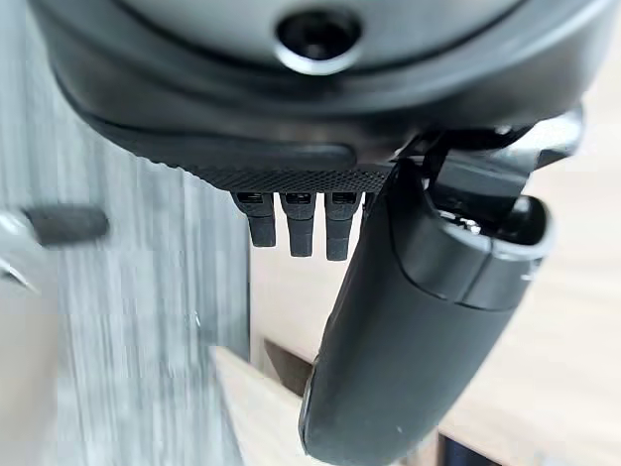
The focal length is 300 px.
1. Where along the depth axis is the spot at pixel <174, 254>, counting from the camera? Measure in cm. No need to be exact.
Looks like 67 cm.
2. Where along the depth axis is the spot at pixel <558, 158>, counting from the camera? Measure in cm. No need to be exact.
Looks like 6 cm.
3. Where along the depth axis is the spot at pixel <42, 214>, counting from the camera? Measure in cm. No need to be exact.
Looks like 52 cm.
4. Where along the depth axis is the spot at pixel <404, 335>, counting from the camera? Measure in cm. No need to be exact.
Looks like 6 cm.
5. Where along the depth axis is the spot at pixel <472, 300>, counting from the camera? Measure in cm. No need to be exact.
Looks like 5 cm.
6. Where along the depth axis is the spot at pixel <93, 437>, counting from the camera? Measure in cm. No need to be exact.
Looks like 61 cm.
7. Work out how far the spot at pixel <40, 178> is from the camera's viewpoint. Measure in cm. No need to be exact.
That's 52 cm.
